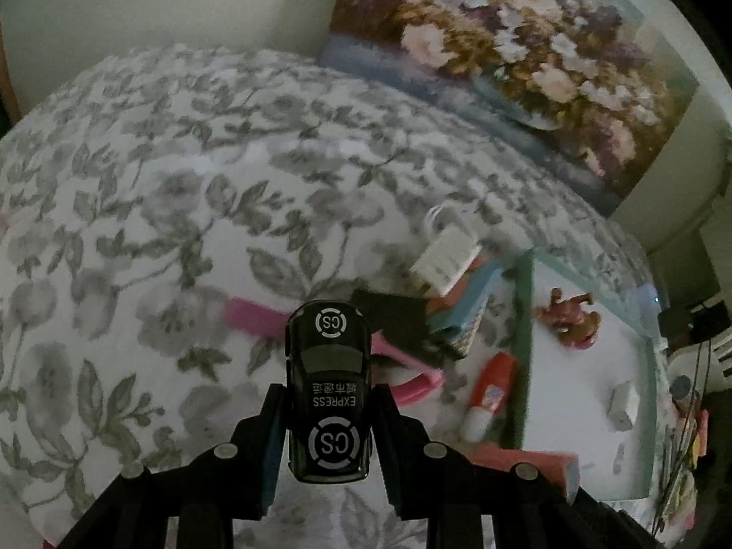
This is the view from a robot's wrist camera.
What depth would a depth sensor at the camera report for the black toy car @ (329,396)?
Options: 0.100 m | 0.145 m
0.100 m
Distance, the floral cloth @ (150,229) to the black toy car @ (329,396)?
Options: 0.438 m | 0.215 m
0.215 m
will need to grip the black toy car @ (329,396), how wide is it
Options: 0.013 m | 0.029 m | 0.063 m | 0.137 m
0.029 m
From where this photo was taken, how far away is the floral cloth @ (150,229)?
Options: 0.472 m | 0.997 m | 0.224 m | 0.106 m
0.224 m
